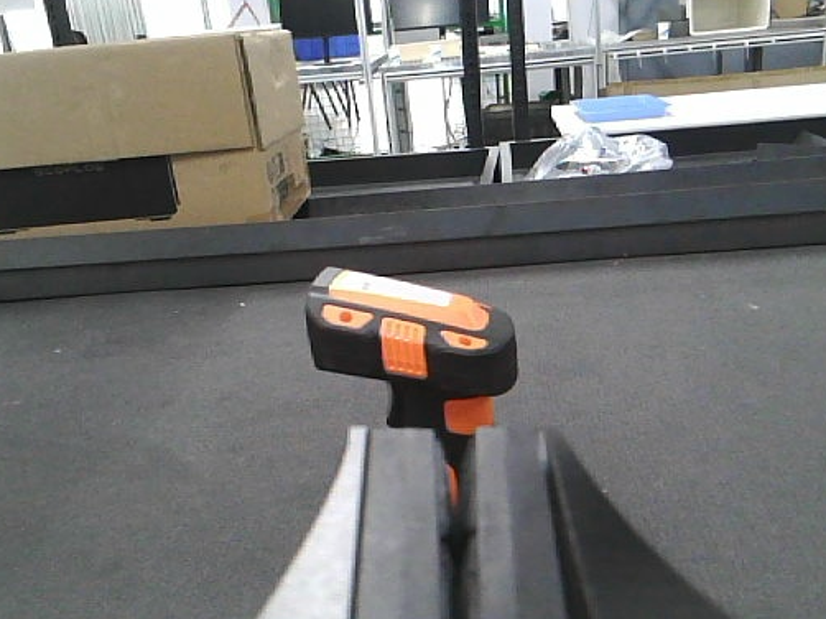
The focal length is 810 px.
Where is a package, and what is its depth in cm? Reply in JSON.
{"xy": [591, 152], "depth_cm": 173.1}
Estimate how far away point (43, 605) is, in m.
0.487
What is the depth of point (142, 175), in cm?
101.6
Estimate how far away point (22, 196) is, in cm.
102.4
